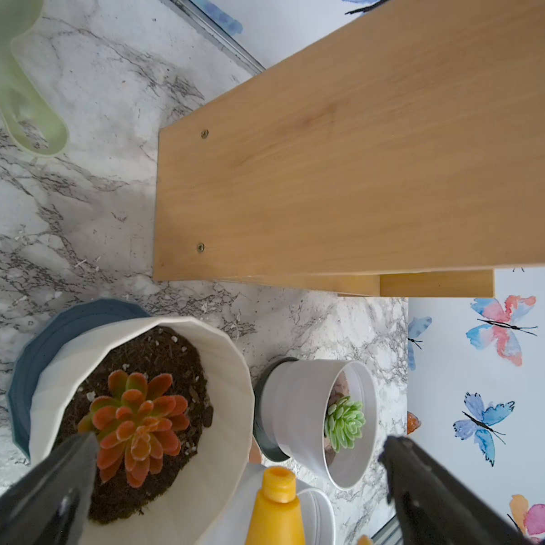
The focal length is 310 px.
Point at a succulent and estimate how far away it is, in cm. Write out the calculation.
Location: (133, 421)
Endpoints: (93, 401), (177, 454)
Span in the image = √((177 - 93)² + (454 - 401)²) = 99 px
Physical span ≈ 6.4 cm
Distance from the camera = focal length · physical span / span in the image = 310 · 6.4 / 99 = 20.0 cm
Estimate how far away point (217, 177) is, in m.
0.26
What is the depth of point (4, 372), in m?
0.23
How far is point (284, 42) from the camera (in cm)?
43.7
